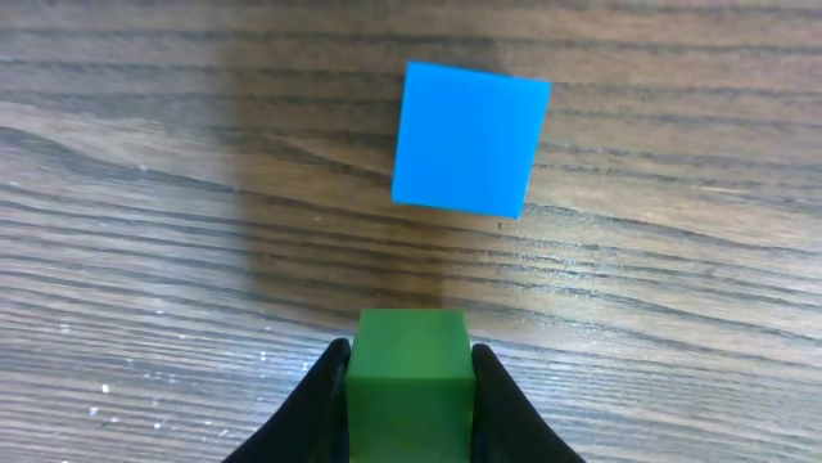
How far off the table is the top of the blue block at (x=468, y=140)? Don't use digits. Twenty-six millimetres.
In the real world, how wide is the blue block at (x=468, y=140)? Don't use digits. Twenty-six millimetres.
